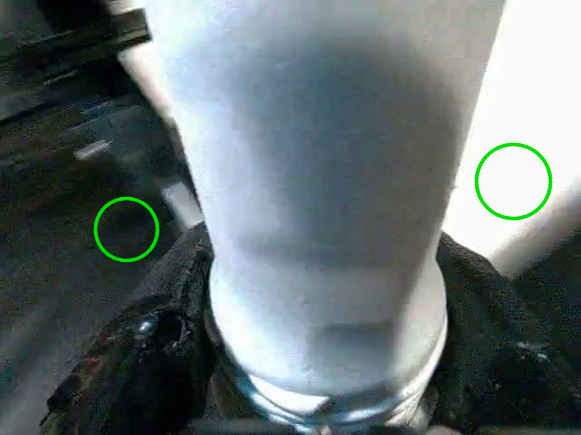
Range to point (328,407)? Around 73 mm
